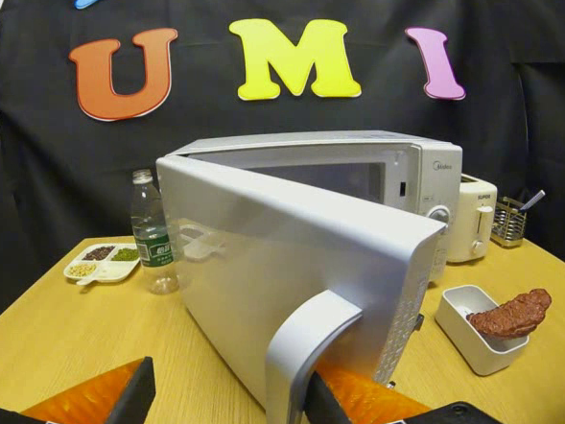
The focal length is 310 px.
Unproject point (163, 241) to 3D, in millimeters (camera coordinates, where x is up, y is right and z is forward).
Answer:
(-48, -174, 424)

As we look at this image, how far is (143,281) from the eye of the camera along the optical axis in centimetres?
47.6

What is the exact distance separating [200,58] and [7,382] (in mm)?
845

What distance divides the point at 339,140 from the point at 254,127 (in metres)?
0.430

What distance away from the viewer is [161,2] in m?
0.608

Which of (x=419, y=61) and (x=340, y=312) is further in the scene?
(x=419, y=61)

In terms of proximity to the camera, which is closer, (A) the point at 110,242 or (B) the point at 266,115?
(A) the point at 110,242

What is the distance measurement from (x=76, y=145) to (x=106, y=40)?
13.49 inches

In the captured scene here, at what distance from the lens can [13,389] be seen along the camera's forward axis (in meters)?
0.192

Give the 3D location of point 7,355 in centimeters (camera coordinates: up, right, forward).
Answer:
(-21.9, -36.4, 24.2)

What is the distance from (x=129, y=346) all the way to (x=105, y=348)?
33 mm

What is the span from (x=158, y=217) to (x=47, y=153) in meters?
0.506

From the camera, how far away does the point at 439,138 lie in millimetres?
831

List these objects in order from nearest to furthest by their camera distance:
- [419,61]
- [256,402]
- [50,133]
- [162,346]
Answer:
1. [256,402]
2. [162,346]
3. [50,133]
4. [419,61]

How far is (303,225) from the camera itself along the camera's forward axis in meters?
0.139

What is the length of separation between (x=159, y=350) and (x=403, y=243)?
0.336 metres

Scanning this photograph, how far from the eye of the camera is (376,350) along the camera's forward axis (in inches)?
4.47

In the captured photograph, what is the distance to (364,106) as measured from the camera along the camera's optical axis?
0.781 metres

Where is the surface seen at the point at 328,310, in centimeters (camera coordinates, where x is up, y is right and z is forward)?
(-4.6, 2.0, 12.0)

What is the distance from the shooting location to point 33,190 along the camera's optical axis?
2.066 feet

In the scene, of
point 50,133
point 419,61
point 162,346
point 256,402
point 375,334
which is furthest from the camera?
point 419,61

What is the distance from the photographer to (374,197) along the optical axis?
0.413 metres

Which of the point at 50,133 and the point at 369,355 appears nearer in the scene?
the point at 369,355
